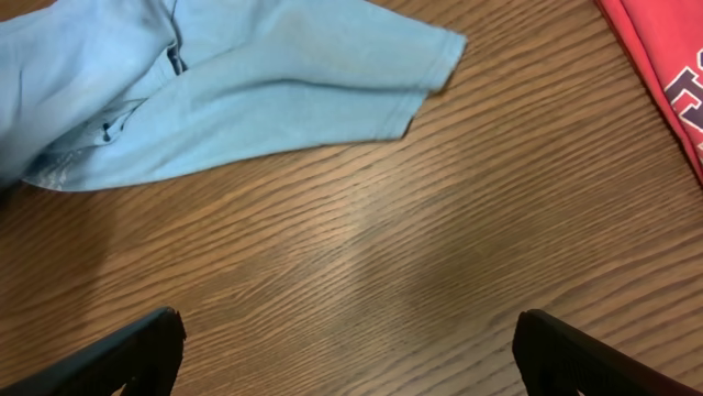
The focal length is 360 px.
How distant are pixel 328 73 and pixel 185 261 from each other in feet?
0.617

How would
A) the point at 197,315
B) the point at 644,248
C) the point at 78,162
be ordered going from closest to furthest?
the point at 644,248 → the point at 197,315 → the point at 78,162

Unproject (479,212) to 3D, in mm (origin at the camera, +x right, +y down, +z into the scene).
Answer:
(93, 11, 252)

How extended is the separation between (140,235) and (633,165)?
373mm

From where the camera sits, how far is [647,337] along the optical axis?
0.231m

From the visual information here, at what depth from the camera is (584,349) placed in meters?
0.069

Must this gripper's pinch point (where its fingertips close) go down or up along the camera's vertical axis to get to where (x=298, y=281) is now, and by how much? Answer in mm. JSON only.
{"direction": "down", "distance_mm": 29}

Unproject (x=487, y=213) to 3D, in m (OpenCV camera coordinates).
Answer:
(0.098, 0.012, 0.251)

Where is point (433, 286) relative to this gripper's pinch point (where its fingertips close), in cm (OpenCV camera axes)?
(6.1, 2.9, 16.0)

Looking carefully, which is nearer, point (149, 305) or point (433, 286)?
point (433, 286)

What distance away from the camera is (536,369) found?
0.279 feet

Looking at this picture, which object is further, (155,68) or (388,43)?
(155,68)

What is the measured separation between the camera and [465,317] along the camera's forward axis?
250 millimetres

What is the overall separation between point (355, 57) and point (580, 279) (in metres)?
0.224

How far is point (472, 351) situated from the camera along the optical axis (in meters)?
0.248

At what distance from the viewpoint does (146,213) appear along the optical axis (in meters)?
0.294

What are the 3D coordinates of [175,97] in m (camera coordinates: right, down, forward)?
(-0.144, -0.082, 0.294)

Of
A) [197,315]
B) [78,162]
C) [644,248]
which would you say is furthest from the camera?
[78,162]

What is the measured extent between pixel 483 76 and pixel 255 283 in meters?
0.230

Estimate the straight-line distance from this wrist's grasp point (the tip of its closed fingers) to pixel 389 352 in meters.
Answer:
0.183

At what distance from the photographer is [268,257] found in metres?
0.275

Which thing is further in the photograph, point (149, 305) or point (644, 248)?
point (149, 305)

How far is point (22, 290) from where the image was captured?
31.0cm

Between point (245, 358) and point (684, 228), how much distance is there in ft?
1.049

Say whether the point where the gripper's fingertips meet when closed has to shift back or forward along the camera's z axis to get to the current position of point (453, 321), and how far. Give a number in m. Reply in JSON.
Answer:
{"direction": "forward", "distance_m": 0.157}

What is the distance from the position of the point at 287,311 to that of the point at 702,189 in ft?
0.966

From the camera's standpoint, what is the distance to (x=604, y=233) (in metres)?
0.238
